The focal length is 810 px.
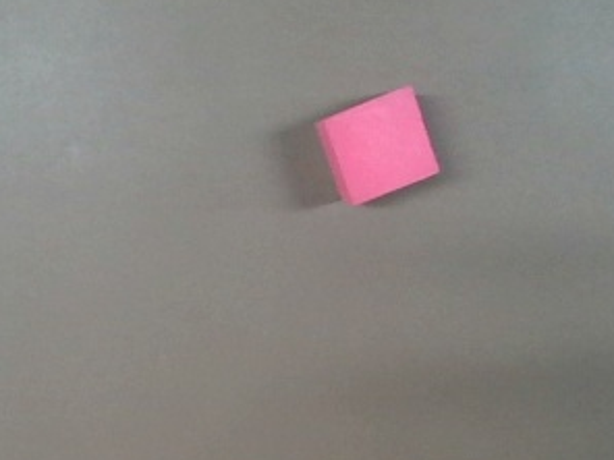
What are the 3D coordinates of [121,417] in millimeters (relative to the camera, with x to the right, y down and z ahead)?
(-144, 145, 603)

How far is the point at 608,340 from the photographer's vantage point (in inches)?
24.59

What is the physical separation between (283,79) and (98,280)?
198mm

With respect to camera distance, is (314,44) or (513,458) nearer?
(314,44)

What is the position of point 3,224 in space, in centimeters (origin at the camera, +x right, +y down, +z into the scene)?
(-22.7, -0.5, 58.2)

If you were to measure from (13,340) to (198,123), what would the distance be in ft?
0.71

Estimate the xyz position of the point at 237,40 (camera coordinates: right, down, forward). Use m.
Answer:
(-0.050, -0.132, 0.583)

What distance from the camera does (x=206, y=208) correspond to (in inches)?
23.31

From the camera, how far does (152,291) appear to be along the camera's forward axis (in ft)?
1.95

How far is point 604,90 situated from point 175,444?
1.326 feet

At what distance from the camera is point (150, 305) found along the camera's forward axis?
1.955ft

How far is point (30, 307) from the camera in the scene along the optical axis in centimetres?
58.9

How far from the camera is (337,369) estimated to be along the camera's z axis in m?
0.61

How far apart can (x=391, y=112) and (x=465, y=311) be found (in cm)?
16.9

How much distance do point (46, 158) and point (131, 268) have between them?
0.10 meters

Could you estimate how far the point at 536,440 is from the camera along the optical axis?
628 millimetres

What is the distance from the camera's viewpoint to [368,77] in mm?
592

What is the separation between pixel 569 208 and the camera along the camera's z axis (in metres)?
0.61

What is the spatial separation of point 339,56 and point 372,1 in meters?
0.04
